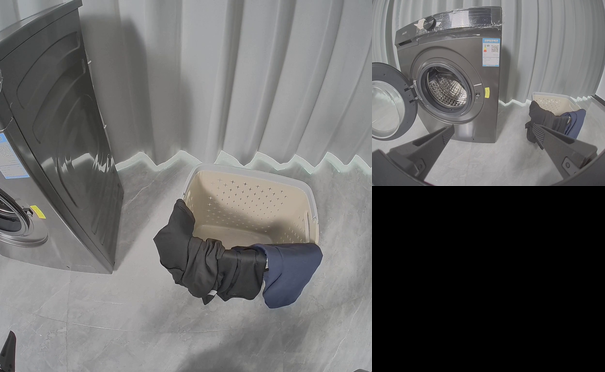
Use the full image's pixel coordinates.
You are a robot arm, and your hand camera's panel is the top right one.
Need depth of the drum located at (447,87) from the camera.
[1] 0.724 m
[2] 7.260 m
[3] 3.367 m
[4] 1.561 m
[1] 0.724 m
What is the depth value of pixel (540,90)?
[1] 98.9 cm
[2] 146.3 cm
[1] 98.9 cm
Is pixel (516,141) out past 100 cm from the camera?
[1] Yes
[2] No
[2] No
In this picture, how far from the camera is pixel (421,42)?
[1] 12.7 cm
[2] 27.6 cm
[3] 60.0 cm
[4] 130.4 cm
[2] 27.6 cm
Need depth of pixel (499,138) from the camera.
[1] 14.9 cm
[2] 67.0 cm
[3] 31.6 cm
[2] 67.0 cm
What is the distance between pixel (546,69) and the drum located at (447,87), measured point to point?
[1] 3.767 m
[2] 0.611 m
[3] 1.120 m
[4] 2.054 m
[3] 1.120 m
